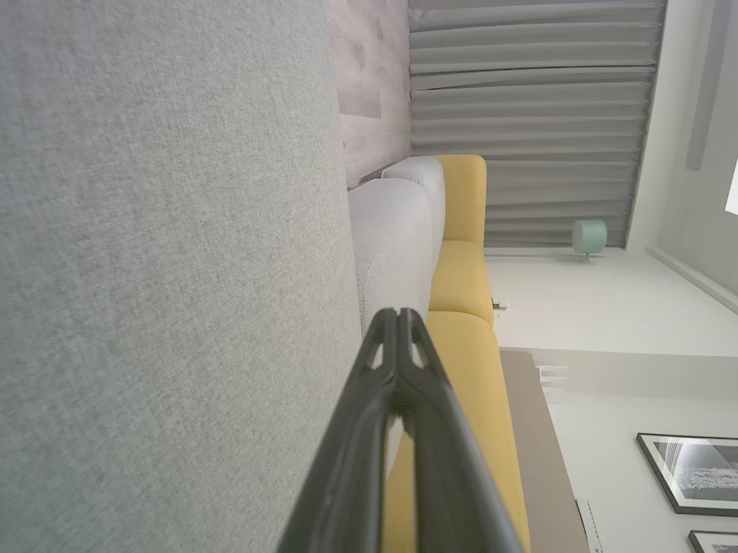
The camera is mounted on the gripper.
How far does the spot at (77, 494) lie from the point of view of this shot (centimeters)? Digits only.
11.5

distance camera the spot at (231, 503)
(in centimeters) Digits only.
18.3

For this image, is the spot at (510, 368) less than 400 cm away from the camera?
Yep.

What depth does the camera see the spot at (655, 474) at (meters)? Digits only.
1.396

